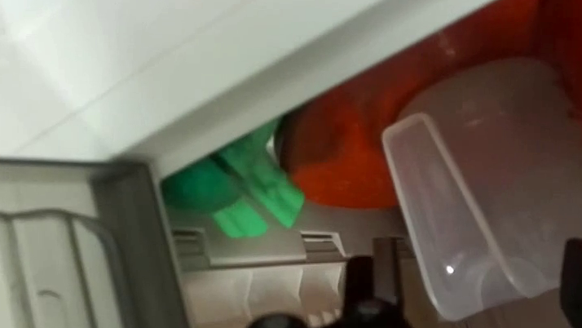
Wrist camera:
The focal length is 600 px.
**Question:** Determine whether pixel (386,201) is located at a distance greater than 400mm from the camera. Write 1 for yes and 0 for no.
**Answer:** 0

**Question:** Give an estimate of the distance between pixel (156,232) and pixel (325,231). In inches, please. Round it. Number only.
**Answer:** 6

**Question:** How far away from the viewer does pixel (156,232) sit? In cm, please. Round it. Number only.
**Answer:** 14

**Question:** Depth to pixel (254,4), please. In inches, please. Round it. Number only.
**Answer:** 5

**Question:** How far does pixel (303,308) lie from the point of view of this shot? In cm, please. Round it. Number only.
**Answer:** 25

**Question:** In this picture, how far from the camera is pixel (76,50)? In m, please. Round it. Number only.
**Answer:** 0.15

